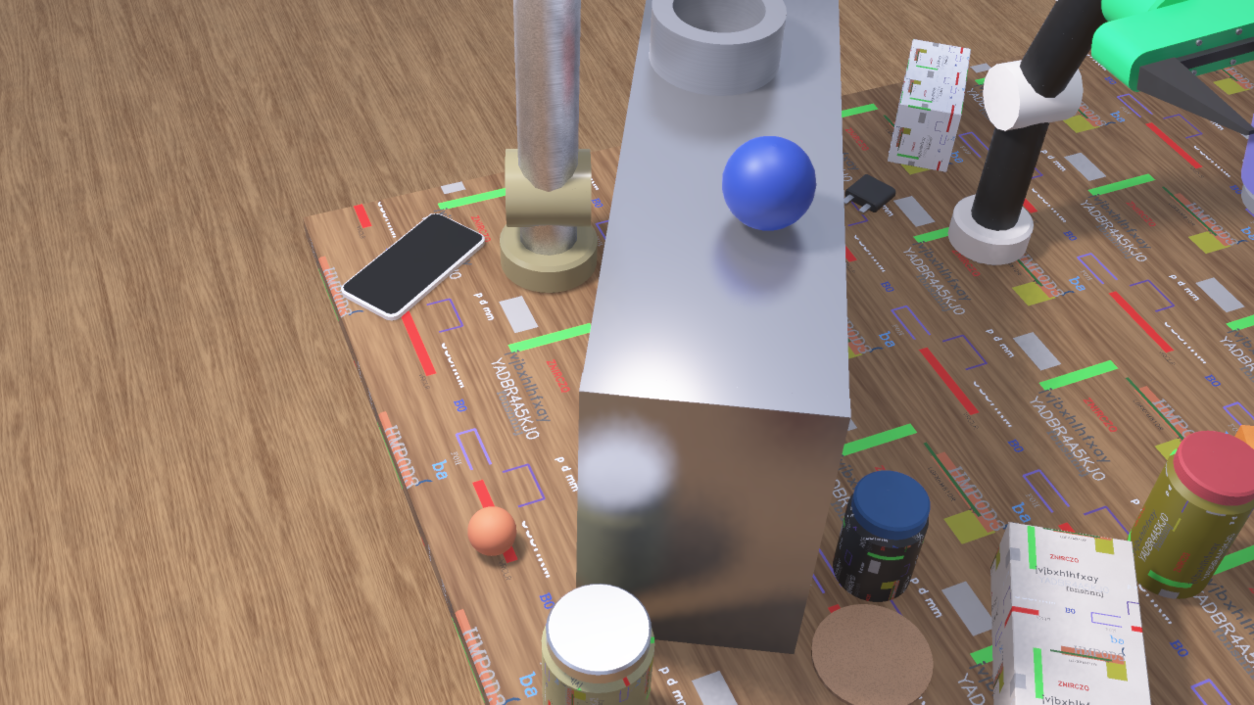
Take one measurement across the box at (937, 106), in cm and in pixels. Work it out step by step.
Real size ≈ 6.6 cm
Edge pixels: (899, 99), (961, 111)
Apparent size = √((961 − 899)² + (111 − 99)²) = 63 px
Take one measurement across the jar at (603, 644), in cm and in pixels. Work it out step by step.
Real size ≈ 7.5 cm
Edge pixels: (542, 644), (653, 644)
Apparent size = 653 − 542 = 111 px
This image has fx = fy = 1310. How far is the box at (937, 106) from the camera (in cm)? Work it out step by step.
Distance = focal length × real size / apparent size = 1310 × 6.6 / 63 = 137.2 cm
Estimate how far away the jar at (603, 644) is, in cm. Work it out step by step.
Distance = focal length × real size / apparent size = 1310 × 7.5 / 111 = 88.5 cm
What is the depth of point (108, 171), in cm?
267.5
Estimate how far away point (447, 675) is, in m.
1.901
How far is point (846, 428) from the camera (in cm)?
83.1
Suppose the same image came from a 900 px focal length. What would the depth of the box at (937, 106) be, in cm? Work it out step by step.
Distance = focal length × real size / apparent size = 900 × 6.6 / 63 = 94.3 cm
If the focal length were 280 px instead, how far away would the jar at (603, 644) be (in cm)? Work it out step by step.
Distance = focal length × real size / apparent size = 280 × 7.5 / 111 = 18.9 cm
